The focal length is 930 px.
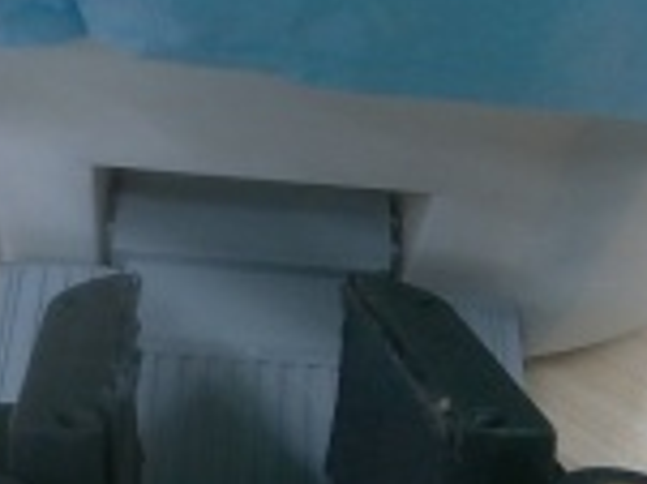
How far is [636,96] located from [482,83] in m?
0.01

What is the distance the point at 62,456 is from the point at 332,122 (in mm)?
53

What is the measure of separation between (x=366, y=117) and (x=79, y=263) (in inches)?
1.45

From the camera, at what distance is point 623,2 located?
0.243 ft

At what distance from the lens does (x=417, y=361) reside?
0.08 meters

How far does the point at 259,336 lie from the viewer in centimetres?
10.4

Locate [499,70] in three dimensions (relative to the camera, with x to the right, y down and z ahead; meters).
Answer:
(0.014, -0.014, 0.081)

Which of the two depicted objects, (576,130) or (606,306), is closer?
(576,130)

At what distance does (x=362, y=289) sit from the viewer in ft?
0.31

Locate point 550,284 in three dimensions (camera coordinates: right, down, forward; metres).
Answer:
(0.028, 0.006, 0.127)

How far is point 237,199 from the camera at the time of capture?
0.11 meters

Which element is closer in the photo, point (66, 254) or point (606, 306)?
point (66, 254)

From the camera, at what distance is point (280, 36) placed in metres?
0.08

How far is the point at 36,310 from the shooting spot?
103 millimetres

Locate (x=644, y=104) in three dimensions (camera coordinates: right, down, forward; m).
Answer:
(0.026, -0.011, 0.084)

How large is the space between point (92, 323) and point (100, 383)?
0.43 inches

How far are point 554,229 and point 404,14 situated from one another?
5.0 cm

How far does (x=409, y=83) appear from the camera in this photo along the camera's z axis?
0.274ft

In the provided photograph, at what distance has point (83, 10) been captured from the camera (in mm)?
81
